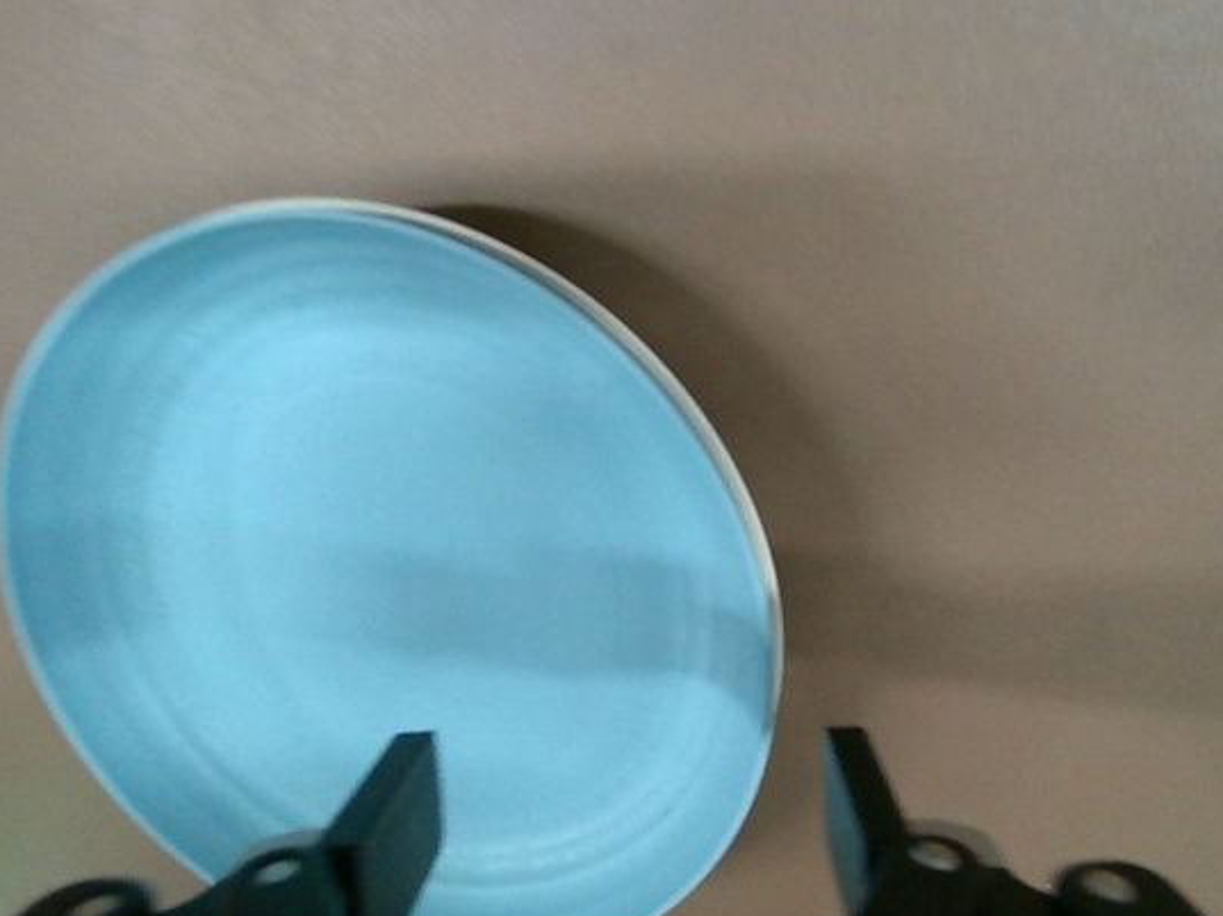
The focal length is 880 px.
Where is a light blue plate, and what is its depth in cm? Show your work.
Position in the image: (345, 484)
Edge pixels: (7, 409), (768, 739)
Size in the image = √((768 - 7)² + (739 - 409)²) = 829 px
Actual size ≈ 19.1 cm
Distance = focal length × actual size / size in the image = 880 × 19.1 / 829 = 20.3 cm
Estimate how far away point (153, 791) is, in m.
0.240
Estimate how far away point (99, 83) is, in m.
0.208
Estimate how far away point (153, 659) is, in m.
0.233
